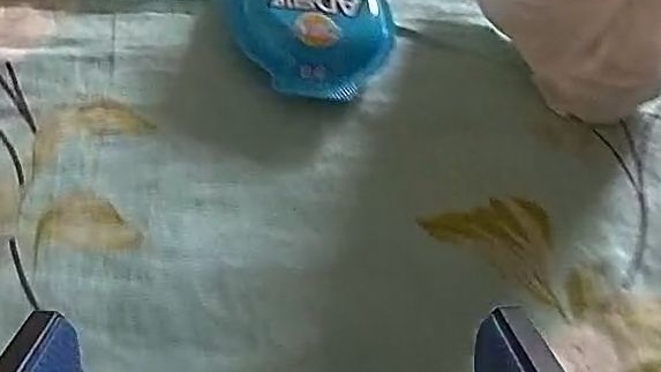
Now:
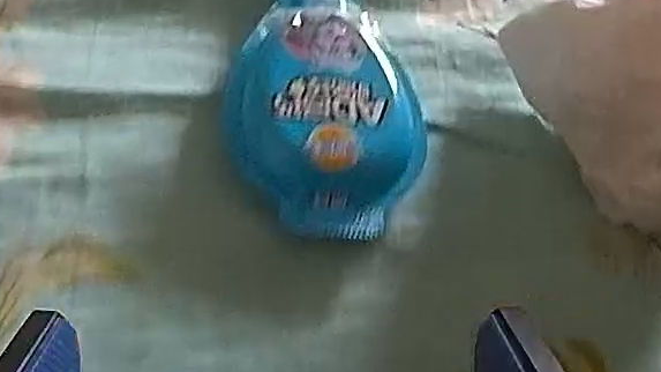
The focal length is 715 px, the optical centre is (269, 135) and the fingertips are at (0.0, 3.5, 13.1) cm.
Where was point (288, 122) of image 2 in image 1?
[280, 10]
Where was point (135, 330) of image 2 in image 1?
[150, 168]
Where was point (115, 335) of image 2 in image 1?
[134, 171]
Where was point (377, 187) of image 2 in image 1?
[352, 63]
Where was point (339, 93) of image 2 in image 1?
out of view
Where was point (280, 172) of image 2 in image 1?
[273, 50]
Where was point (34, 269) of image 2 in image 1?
[69, 121]
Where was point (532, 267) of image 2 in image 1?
[486, 142]
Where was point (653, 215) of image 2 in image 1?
[590, 104]
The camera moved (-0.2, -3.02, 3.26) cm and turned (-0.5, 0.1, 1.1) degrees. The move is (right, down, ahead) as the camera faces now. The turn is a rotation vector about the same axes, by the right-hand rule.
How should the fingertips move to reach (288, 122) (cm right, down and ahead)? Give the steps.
Same point in image 1: (280, 10)
Lens distortion: small
Without the rotation = (280, 10) rotated by (0.5, -0.1, -1.1) degrees = (276, 3)
Disparity in y = 3 − 122 = -119 px
Pixels from centre = 3 − 135 = -132 px
Depth = (focal length × move down − pixels from centre × move ahead) / disparity = (715 × (-3.02) − (-132) × 3.26) / (-119) = (-2159.3 − (-430.32)) / (-119) = -1728.98 / (-119) = 14.5 cm
Right of the camera = (x − centre x) × depth / focal length = (288 − 269) × 14.5 / 715 = 0.4 cm
Down from the camera = (y − centre y) × depth / focal length = (122 − 135) × 14.5 / 715 = -0.3 cm
Offset = (right, down, depth) − fingertips = (0.4, -0.3, 14.5) − (0.0, 3.5, 13.1) = (0.4, -3.8, 1.4) cm
Would the fingertips close on that exact spot? no
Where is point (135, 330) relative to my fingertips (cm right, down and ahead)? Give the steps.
Same point in image 1: (150, 168)
Lens distortion: small
Without the rotation = (150, 168) rotated by (0.5, -0.1, -1.1) degrees = (149, 164)
Disparity in y = 164 − 330 = -166 px
Pixels from centre = 164 − 135 = 29 px
Depth = (focal length × move down − pixels from centre × move ahead) / disparity = (715 × (-3.02) − 29 × 3.26) / (-166) = (-2159.3 − 94.54) / (-166) = -2253.84 / (-166) = 13.6 cm
Right of the camera ≈ -2.6 cm
Down from the camera ≈ 3.9 cm
Offset = (right, down, depth) − fingertips = (-2.6, 3.9, 13.6) − (0.0, 3.5, 13.1) = (-2.6, 0.4, 0.5) cm
Would the fingertips close on that exact spot? maybe
